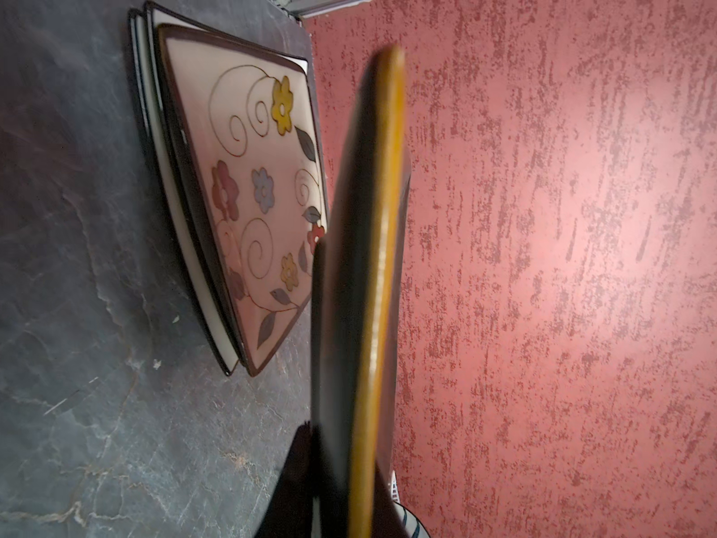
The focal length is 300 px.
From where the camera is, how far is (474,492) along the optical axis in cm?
74.8

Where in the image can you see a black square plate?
(373, 279)

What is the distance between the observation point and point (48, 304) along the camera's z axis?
0.127m

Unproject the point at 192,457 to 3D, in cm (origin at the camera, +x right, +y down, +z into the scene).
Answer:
(-12.4, 13.1, 21.5)

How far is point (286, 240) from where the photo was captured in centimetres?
29.1

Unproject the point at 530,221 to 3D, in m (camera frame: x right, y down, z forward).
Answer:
(0.267, -0.070, 0.502)

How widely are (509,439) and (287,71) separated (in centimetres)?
74.0

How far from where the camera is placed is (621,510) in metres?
0.672

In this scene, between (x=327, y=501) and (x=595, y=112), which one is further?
(x=595, y=112)

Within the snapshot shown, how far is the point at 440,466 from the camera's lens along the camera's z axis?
29.22 inches

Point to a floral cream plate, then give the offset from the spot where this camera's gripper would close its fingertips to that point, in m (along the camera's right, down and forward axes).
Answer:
(262, 195), offset (-0.071, -0.108, 0.152)

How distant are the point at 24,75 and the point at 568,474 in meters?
0.920

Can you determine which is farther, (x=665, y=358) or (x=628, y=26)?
(x=665, y=358)

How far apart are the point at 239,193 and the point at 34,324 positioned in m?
0.131

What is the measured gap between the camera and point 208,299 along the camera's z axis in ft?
0.645

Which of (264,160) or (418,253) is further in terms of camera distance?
(418,253)

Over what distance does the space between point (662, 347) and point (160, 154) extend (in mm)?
718

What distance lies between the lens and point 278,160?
27.3 cm

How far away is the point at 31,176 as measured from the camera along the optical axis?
120 millimetres
